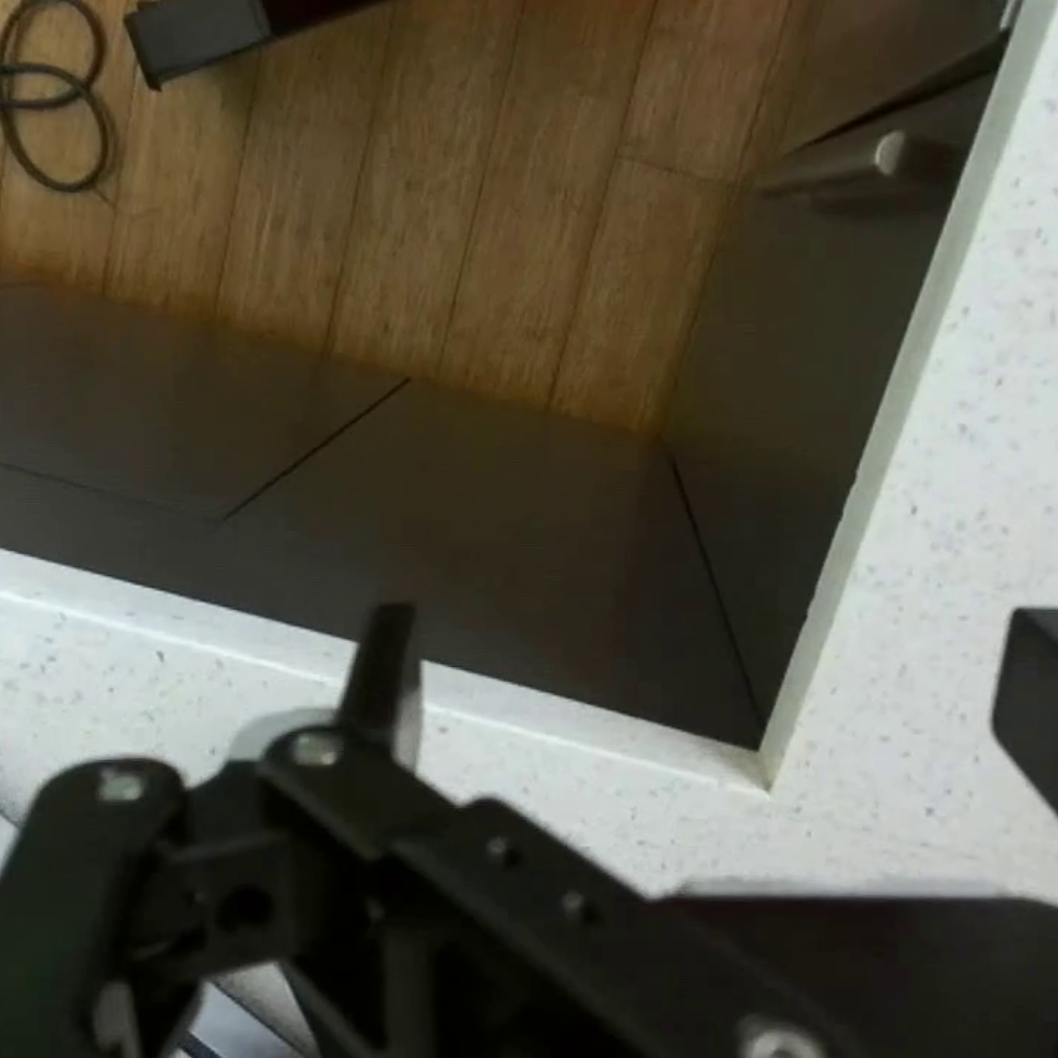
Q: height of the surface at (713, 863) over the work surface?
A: Its height is 0.0 cm.
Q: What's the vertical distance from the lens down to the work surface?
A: It's 35.1 cm up.
